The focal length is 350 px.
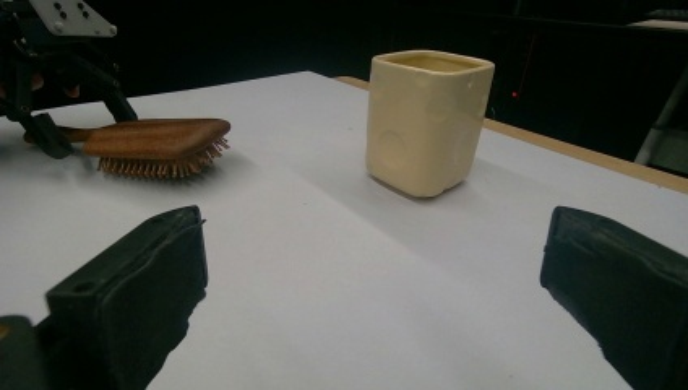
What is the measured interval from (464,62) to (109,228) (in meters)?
0.319

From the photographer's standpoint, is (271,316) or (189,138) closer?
(271,316)

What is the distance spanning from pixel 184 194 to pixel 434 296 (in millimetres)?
228

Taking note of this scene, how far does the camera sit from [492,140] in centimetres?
43.5

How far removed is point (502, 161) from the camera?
38.4 cm

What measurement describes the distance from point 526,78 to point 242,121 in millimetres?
1802

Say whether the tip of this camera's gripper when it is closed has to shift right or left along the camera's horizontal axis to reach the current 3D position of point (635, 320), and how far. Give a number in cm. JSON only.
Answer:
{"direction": "right", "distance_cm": 4.7}

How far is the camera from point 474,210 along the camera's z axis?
0.991ft

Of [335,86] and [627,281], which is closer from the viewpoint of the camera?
[627,281]

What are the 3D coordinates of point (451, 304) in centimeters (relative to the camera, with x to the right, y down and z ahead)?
(6.6, 6.6, 21.3)

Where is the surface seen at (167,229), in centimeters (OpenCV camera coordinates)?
(-3.7, 0.8, 7.5)

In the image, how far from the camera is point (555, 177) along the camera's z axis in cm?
35.5

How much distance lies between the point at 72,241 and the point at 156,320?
24.5 centimetres

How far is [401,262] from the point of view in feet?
0.802

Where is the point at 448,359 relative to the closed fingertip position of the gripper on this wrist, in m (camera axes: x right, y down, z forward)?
(0.046, 0.079, 0.069)

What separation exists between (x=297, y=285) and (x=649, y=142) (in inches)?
64.56

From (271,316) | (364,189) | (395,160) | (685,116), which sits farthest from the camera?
(685,116)

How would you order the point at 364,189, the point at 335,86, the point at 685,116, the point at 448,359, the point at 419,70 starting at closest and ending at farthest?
the point at 448,359 → the point at 419,70 → the point at 364,189 → the point at 335,86 → the point at 685,116

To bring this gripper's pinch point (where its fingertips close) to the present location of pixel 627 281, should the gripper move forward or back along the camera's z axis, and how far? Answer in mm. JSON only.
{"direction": "back", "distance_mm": 45}

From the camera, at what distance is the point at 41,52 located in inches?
12.48

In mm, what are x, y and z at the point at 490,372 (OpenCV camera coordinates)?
(74, 89, 176)

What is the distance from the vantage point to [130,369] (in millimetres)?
61

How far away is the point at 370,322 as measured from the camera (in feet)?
0.659

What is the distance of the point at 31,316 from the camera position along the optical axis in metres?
0.198

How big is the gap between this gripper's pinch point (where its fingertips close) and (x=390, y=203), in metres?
0.197

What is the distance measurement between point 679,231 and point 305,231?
11.73 inches

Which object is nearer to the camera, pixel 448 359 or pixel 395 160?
pixel 448 359
